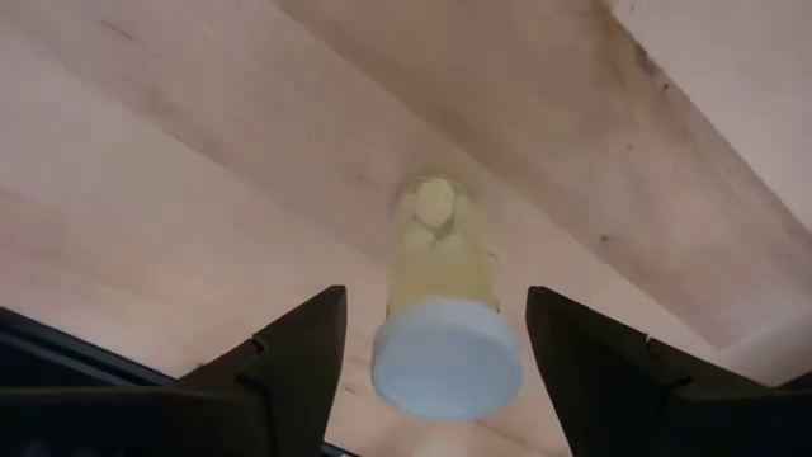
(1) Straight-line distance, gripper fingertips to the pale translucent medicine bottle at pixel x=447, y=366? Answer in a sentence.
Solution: The fingertips are 0.046 meters from the pale translucent medicine bottle at pixel x=447, y=366.
